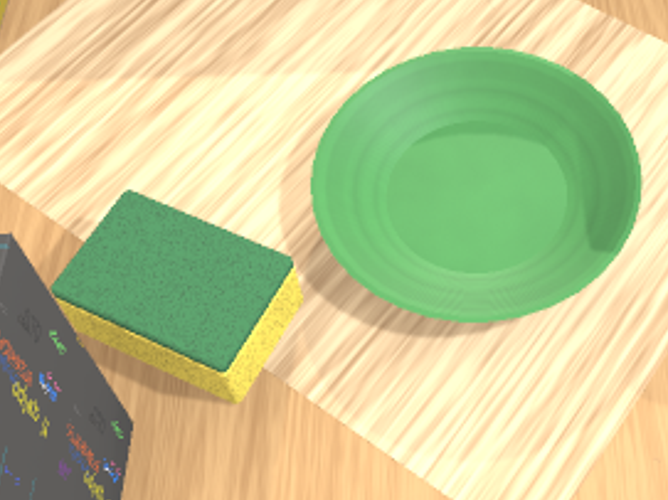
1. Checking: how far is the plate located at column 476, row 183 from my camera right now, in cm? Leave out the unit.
58.2
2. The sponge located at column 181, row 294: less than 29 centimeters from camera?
no
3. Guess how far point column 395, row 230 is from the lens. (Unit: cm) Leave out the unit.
57.4
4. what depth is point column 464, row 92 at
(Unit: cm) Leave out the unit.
60.3
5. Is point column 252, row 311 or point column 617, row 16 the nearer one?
point column 252, row 311
